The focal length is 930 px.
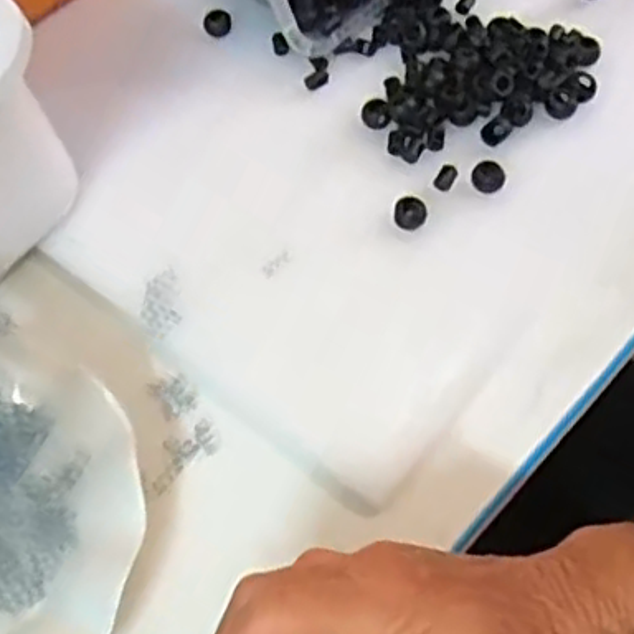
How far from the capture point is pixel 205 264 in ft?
1.63

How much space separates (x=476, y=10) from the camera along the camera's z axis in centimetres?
55.7

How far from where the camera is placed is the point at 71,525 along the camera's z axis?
0.44m

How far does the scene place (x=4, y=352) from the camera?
468 mm

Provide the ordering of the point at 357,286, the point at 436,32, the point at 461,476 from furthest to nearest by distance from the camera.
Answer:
the point at 436,32 → the point at 357,286 → the point at 461,476

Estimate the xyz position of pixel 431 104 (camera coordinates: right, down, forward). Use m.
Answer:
(0.064, -0.120, 0.513)

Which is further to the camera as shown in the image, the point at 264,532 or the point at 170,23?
the point at 170,23

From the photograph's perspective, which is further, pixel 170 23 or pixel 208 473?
pixel 170 23

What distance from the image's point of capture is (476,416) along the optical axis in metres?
0.44

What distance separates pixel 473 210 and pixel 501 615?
0.750 feet

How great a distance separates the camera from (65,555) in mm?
432

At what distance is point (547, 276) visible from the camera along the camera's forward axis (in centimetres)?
46.9

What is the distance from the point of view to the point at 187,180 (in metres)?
0.52

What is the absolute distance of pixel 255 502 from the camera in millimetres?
439

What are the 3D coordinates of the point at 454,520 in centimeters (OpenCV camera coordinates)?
(6.1, 8.8, 41.6)

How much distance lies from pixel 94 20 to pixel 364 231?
26.3 centimetres

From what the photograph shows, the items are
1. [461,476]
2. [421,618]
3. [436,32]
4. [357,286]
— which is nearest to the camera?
[421,618]

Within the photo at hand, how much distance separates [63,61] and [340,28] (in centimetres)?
18.4

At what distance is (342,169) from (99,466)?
0.20 metres

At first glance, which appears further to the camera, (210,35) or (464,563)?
(210,35)

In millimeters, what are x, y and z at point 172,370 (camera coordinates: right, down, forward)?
(-70, 25, 476)

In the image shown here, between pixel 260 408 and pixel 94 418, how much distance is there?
0.07 m

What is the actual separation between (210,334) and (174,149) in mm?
126
